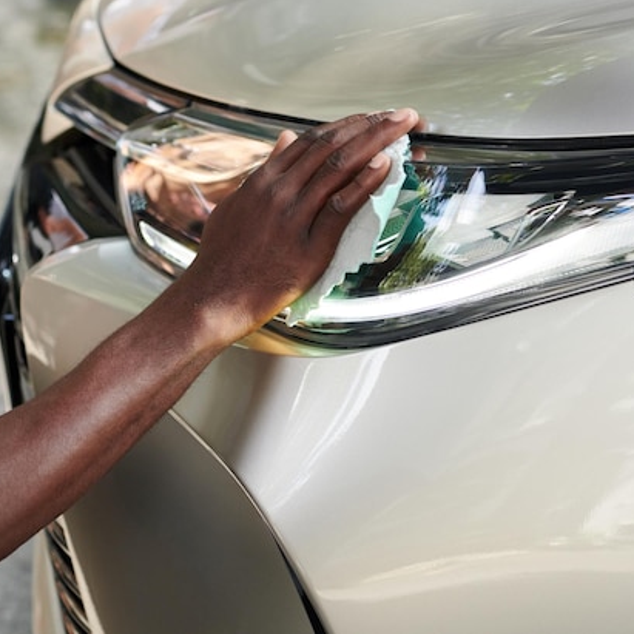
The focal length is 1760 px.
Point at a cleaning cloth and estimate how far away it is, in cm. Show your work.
Position in the image: (358, 235)
Opposite edges: (293, 324), (408, 138)
Apparent span = √((408 - 293)² + (324 - 138)²) = 219 px
Actual span ≈ 14.0 cm
Distance from the camera = focal length × actual span / apparent span = 1760 × 14.0 / 219 = 112.5 cm
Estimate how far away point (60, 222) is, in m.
1.467
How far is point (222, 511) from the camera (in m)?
1.165
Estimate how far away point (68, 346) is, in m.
1.301
